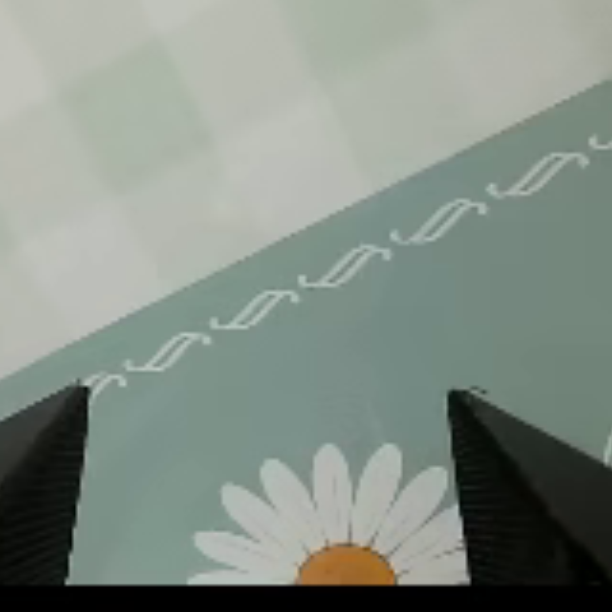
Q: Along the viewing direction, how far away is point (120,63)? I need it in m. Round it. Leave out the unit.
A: 0.29
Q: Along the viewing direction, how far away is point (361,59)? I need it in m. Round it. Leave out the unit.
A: 0.29
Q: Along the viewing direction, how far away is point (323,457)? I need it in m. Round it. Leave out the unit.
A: 0.33
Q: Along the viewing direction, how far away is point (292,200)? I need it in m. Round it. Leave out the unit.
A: 0.31
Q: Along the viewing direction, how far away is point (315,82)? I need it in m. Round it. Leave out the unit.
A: 0.29
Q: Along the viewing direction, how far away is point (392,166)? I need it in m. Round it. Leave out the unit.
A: 0.30
